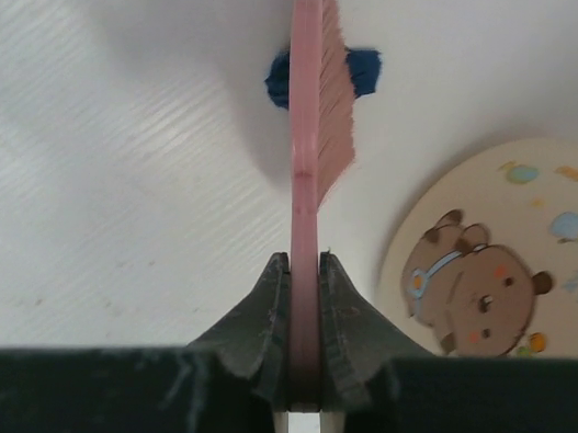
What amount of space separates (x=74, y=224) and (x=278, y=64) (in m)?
0.135

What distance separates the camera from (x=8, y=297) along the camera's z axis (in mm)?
260

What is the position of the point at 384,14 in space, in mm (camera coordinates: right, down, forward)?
(51, -108, 249)

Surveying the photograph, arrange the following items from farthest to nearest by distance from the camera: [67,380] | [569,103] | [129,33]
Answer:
1. [569,103]
2. [129,33]
3. [67,380]

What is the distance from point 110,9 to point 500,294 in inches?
9.10

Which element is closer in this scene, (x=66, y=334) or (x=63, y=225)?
(x=63, y=225)

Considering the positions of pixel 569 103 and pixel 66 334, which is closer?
pixel 66 334

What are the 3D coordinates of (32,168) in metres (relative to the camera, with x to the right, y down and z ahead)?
(-0.123, -0.023, 0.231)

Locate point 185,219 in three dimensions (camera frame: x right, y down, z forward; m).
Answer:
(-0.058, 0.002, 0.271)

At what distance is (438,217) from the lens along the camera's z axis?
11.82 inches

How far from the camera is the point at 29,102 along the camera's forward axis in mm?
217

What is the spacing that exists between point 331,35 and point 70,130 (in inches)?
5.37

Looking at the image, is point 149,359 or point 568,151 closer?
point 149,359

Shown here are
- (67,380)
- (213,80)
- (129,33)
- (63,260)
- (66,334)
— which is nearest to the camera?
(67,380)

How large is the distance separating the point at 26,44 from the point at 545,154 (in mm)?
281

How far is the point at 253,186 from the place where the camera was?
0.275 meters

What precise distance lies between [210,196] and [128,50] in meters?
0.087

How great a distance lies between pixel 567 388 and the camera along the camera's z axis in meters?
0.032

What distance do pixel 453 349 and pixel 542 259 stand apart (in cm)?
6.7

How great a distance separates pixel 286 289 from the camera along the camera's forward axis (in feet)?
0.359

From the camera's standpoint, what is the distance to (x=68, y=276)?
0.265m

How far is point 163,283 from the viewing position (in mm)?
287

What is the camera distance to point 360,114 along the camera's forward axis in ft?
0.894
